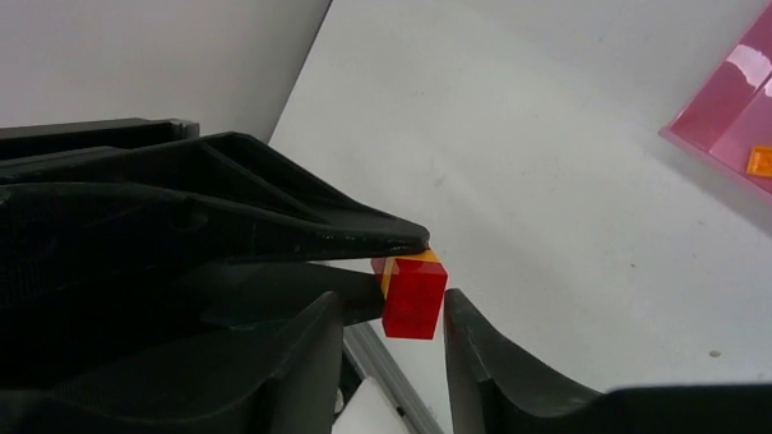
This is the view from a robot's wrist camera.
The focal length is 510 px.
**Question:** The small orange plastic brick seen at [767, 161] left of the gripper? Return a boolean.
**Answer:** False

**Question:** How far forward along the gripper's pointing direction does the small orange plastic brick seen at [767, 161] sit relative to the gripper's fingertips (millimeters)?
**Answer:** Still 128 mm.

